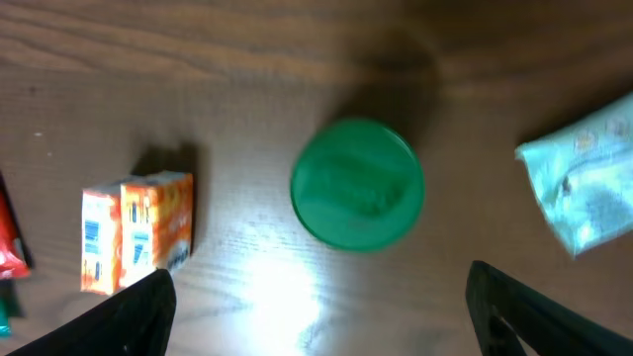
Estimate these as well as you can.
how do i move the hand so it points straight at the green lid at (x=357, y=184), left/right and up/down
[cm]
2.1 cm right, 0.3 cm up

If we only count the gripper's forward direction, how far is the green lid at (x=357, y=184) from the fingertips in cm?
6.7 cm

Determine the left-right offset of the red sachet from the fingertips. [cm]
26.3 cm left

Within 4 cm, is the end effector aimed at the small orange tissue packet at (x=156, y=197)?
no

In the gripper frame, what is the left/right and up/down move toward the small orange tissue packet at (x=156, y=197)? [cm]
10.2 cm left, 2.7 cm down

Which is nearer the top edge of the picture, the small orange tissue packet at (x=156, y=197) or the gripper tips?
the small orange tissue packet at (x=156, y=197)

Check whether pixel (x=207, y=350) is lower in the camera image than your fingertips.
yes

